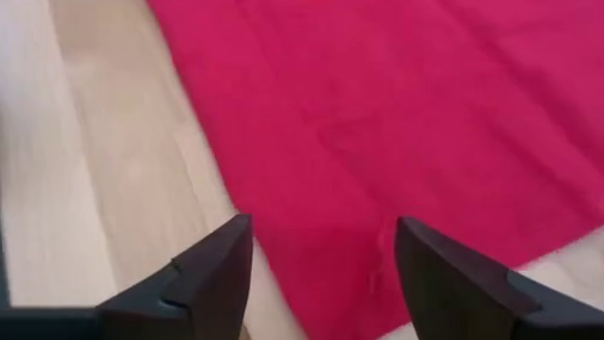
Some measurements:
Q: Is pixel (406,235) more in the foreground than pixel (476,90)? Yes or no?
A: yes
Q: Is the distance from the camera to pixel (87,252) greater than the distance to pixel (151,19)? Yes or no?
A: no
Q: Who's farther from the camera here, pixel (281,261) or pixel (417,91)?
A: pixel (417,91)
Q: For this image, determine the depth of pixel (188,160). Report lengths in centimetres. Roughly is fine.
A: 20 cm
